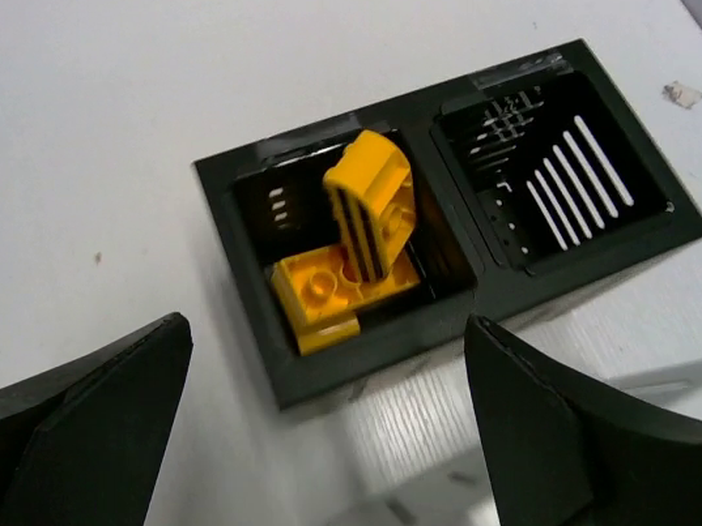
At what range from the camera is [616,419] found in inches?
3.02

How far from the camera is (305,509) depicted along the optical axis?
28.4cm

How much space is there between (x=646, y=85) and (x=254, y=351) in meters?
0.355

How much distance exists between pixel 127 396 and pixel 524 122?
22.6 cm

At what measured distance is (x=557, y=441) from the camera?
86 millimetres

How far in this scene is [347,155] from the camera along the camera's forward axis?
8.02 inches

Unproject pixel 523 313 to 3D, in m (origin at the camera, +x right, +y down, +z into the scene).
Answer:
(0.067, 0.020, 0.200)

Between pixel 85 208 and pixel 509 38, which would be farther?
pixel 509 38

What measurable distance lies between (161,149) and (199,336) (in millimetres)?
137

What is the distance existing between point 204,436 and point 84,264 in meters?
0.136

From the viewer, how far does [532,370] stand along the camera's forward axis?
0.102 meters

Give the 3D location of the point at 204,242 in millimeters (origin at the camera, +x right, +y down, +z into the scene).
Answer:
(-96, -14, 335)

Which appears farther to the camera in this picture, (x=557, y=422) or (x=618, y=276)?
(x=618, y=276)

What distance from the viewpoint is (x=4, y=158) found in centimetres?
34.8

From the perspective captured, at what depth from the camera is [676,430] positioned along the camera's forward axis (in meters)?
0.070

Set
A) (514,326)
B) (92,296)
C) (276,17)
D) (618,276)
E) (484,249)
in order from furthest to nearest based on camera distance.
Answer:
(276,17), (92,296), (514,326), (618,276), (484,249)

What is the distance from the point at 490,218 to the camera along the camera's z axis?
0.324 m

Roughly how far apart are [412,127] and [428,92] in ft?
0.067

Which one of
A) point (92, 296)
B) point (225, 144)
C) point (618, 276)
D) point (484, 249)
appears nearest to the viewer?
point (484, 249)

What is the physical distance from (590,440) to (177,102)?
36.5 centimetres

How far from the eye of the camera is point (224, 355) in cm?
31.1

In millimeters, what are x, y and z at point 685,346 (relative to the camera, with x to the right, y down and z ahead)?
(215, 54, 326)

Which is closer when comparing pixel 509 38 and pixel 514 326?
pixel 514 326
